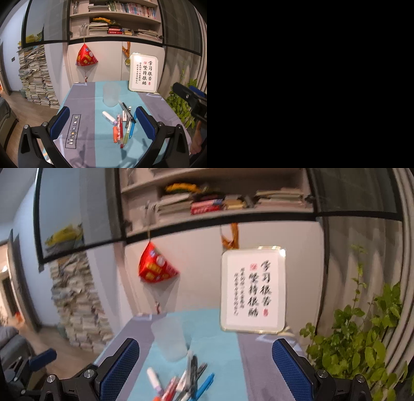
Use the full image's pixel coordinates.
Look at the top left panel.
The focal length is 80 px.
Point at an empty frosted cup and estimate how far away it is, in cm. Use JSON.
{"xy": [111, 95], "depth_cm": 33.9}
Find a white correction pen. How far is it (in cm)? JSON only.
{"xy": [109, 117], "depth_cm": 28.1}
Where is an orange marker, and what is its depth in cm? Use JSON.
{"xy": [115, 134], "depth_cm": 22.8}
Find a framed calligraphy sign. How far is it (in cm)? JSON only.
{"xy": [143, 72], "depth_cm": 44.9}
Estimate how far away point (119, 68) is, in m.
0.771
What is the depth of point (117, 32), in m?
0.623
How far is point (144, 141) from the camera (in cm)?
19.2
